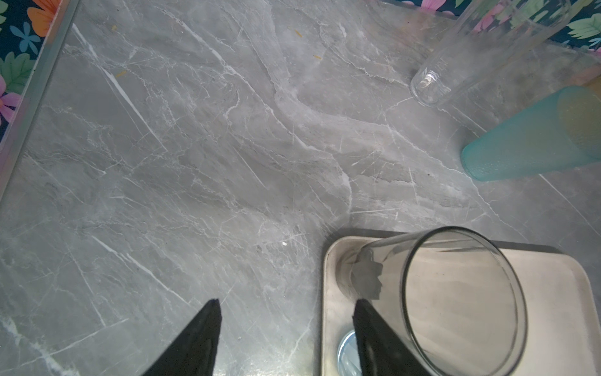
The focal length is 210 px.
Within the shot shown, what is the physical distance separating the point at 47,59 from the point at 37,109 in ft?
0.22

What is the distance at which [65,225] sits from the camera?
0.705 feet

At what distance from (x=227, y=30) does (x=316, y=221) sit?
288 millimetres

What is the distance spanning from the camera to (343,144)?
1.004 ft

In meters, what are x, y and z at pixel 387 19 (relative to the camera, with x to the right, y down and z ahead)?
(0.148, -0.270, 0.379)

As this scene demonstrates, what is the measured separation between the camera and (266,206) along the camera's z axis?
0.26m

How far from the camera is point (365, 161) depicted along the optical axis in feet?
1.01

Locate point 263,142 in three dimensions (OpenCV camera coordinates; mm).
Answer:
(-50, -56, 282)

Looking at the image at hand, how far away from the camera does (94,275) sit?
0.691ft

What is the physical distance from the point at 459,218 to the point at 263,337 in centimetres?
30.1

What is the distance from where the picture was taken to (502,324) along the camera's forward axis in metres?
0.14

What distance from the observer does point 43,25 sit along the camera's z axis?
0.30 meters

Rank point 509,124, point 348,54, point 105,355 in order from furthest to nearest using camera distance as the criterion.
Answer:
point 348,54 > point 509,124 > point 105,355

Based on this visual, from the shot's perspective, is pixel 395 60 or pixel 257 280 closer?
pixel 257 280

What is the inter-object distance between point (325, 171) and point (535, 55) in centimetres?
48.3

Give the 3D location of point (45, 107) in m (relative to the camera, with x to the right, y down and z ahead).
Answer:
(-0.301, -0.090, 0.237)

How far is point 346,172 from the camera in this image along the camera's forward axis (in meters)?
0.30

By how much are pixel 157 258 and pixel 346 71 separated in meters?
0.35

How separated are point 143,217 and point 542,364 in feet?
1.71

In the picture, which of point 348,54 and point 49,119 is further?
point 348,54

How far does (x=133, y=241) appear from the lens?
22.5 cm

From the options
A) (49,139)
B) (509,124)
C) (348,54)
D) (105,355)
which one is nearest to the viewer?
(105,355)

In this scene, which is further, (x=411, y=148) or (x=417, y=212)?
(x=411, y=148)
